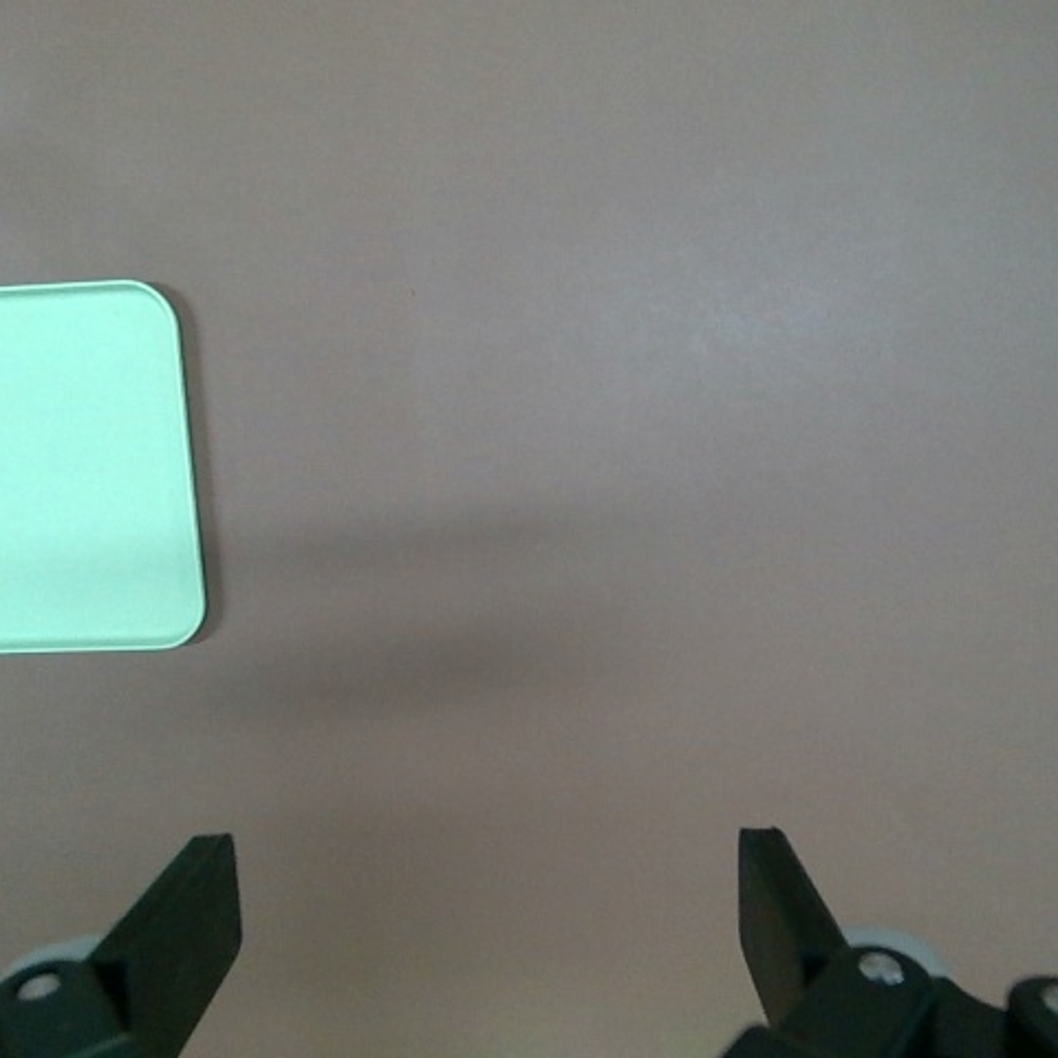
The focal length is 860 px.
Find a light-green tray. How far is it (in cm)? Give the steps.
Location: (18, 505)
Endpoints: (11, 287), (20, 650)
Span in the image = sqrt((20 - 11)**2 + (650 - 287)**2) = 363 px
True span ~ 26.8 cm
Depth = focal length * true span / span in the image = 860 * 26.8 / 363 = 63.5 cm
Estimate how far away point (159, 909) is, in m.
0.122
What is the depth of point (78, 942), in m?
0.680
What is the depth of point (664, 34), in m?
0.557
